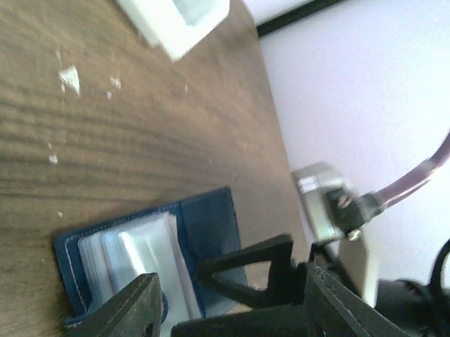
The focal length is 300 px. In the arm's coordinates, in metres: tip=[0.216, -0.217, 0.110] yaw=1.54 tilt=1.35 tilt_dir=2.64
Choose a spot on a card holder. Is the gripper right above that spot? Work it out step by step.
Card holder: at (207, 220)
Where the gripper would land: (27, 319)
Gap right in the image ≈ 0.117 m
Gap up in the image ≈ 0.101 m
Image right, in the arm's axes = (cos(yaw), sin(yaw)) = (cos(1.54), sin(1.54)) = (0.031, 1.000)
Image up, in the arm's axes = (-sin(yaw), cos(yaw)) = (-1.000, 0.031)
Move = gap right × image right + gap up × image up = 0.117 × (0.031, 1.000) + 0.101 × (-1.000, 0.031) = (-0.097, 0.120) m
New position = tip + move = (0.216, -0.217) + (-0.097, 0.120) = (0.119, -0.097) m
Distance to move = √((-0.097)² + 0.120²) = 0.154 m
Lined up (within 0.02 m)? 0.154 ≥ 0.02, so no
